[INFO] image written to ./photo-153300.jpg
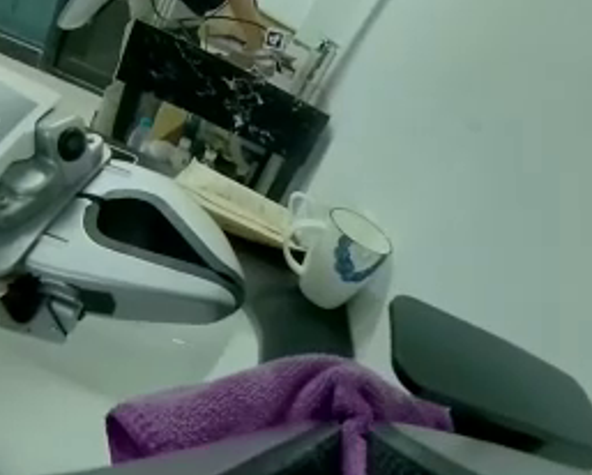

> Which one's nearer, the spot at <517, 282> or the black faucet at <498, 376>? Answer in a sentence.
For the spot at <517, 282> versus the black faucet at <498, 376>, closer to the camera is the black faucet at <498, 376>.
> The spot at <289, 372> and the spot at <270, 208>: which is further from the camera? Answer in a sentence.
Between the spot at <289, 372> and the spot at <270, 208>, the object deeper in the scene is the spot at <270, 208>.
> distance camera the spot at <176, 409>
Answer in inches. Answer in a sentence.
The range from the camera to the spot at <176, 409> is 4.2 in.
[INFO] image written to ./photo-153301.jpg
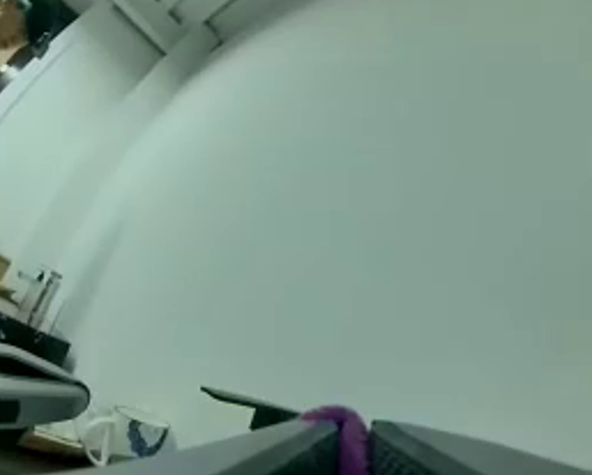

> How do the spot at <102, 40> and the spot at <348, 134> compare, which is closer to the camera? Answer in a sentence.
Comparing the spot at <102, 40> and the spot at <348, 134>, the smaller distance from the camera belongs to the spot at <348, 134>.
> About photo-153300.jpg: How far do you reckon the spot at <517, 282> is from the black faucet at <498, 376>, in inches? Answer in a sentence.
A straight line from the spot at <517, 282> to the black faucet at <498, 376> would be 5.2 in long.
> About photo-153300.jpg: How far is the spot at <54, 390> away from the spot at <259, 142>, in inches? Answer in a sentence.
Between the spot at <54, 390> and the spot at <259, 142>, the distance is 27.4 in.
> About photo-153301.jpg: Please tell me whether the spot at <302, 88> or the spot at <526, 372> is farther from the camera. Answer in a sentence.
Of the spot at <302, 88> and the spot at <526, 372>, the more remote from the camera is the spot at <302, 88>.
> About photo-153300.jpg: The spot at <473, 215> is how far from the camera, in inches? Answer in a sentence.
Measured from the camera, the spot at <473, 215> is 10.3 in away.
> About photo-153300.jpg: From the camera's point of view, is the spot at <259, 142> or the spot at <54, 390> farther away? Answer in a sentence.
Depth comparison of the spot at <54, 390> and the spot at <259, 142>: the farther is the spot at <259, 142>.
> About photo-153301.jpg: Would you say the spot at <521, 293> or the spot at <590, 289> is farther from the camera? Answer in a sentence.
Ranking the spot at <521, 293> and the spot at <590, 289> by depth, the farther comes out as the spot at <521, 293>.
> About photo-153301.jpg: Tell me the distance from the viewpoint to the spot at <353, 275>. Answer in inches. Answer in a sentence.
The spot at <353, 275> is at a depth of 14.5 in.
